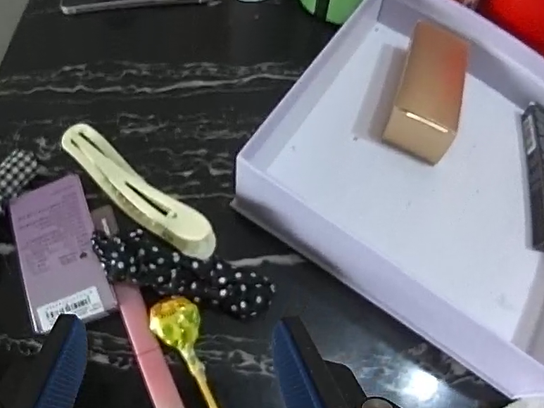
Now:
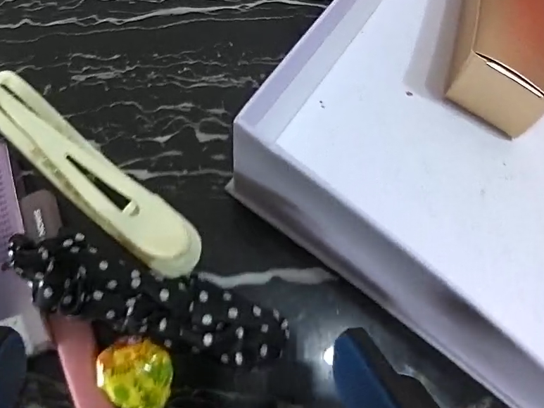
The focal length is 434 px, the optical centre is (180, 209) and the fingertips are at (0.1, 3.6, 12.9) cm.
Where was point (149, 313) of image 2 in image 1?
[185, 278]
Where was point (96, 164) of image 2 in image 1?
[145, 188]
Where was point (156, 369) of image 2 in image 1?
[190, 314]
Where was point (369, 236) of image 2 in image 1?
[330, 232]
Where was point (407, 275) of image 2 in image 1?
[358, 259]
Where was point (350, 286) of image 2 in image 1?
[316, 266]
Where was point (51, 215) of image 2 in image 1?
[112, 223]
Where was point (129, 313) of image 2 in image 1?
[172, 277]
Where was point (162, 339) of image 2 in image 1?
[193, 296]
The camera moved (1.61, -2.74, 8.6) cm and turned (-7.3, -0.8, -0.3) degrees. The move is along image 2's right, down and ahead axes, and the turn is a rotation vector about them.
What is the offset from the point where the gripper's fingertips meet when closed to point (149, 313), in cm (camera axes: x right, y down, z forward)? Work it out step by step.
Same point in image 1: (185, 278)
Lens distortion: small
Without the rotation = (185, 278) rotated by (7.3, 0.8, 0.3) degrees = (191, 222)
Disparity in y = 222 - 313 = -91 px
Pixels from centre = 222 - 209 = 13 px
Depth = (focal length · move down - pixels from centre · move ahead) / disparity = (434 · (-2.74) - 13 · 8.6) / (-91) = (-1189.16 - 111.8) / (-91) = -1300.96 / (-91) = 14.3 cm
Right of the camera = (x - centre x) · depth / focal length = (149 - 180) · 14.3 / 434 = -1.0 cm
Down from the camera = (y - centre y) · depth / focal length = (313 - 209) · 14.3 / 434 = 3.4 cm
Offset = (right, down, depth) - fingertips = (-1.0, 3.4, 14.3) - (0.1, 3.6, 12.9) = (-1.1, -0.2, 1.4) cm
Between the fingers? maybe
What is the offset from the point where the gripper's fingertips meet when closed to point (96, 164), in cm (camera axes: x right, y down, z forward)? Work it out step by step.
Same point in image 1: (145, 188)
Lens distortion: small
Without the rotation = (145, 188) rotated by (7.3, 0.8, 0.3) degrees = (151, 132)
Disparity in x = 151 - 96 = 55 px
Pixels from centre = 151 - 180 = -29 px
Depth = (focal length · move right - pixels from centre · move ahead) / disparity = (434 · 1.61 - (-29) · 8.6) / 55 = (698.74 - (-249.4)) / 55 = 948.14 / 55 = 17.2 cm
Right of the camera = (x - centre x) · depth / focal length = (96 - 180) · 17.2 / 434 = -3.3 cm
Down from the camera = (y - centre y) · depth / focal length = (164 - 209) · 17.2 / 434 = -1.8 cm
Offset = (right, down, depth) - fingertips = (-3.3, -1.8, 17.2) - (0.1, 3.6, 12.9) = (-3.4, -5.4, 4.3) cm
Between the fingers? no
